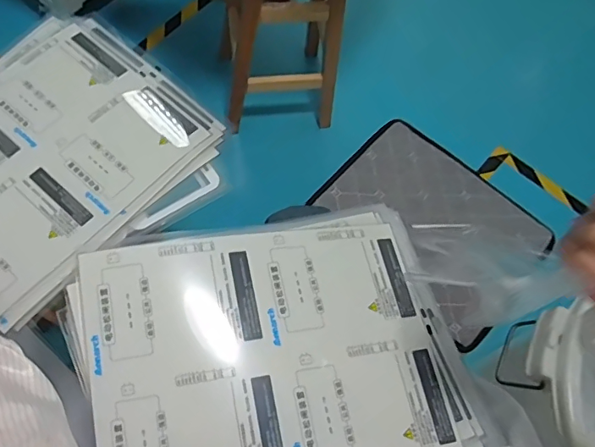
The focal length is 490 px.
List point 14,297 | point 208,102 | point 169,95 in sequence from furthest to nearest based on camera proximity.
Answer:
point 208,102, point 169,95, point 14,297

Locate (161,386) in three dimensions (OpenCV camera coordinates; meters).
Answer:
(-0.137, 0.165, 0.466)

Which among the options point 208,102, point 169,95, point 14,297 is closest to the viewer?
point 14,297

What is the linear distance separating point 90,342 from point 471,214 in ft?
2.055

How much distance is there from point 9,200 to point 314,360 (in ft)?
1.376

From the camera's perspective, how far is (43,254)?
555 millimetres

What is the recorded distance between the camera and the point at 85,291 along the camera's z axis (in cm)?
48.9

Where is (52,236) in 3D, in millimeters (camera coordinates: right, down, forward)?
(-299, 17, 565)

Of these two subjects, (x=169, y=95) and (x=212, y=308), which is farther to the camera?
(x=169, y=95)

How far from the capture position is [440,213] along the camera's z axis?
32.78 inches

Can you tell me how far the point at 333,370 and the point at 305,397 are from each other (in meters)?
0.042

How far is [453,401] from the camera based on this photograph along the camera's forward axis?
535 millimetres

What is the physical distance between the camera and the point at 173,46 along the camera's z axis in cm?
156.1

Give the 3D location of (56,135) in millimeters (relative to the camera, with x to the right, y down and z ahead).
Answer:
(-319, -116, 624)

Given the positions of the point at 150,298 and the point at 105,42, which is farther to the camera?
the point at 105,42

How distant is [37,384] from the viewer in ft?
1.359

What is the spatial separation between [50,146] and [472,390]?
59.6cm

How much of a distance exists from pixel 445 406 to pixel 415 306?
0.114 m

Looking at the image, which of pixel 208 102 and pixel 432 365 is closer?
pixel 432 365

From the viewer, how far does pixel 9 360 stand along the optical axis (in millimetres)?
409

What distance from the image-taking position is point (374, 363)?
53.0cm

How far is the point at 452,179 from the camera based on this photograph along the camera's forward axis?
86.7cm
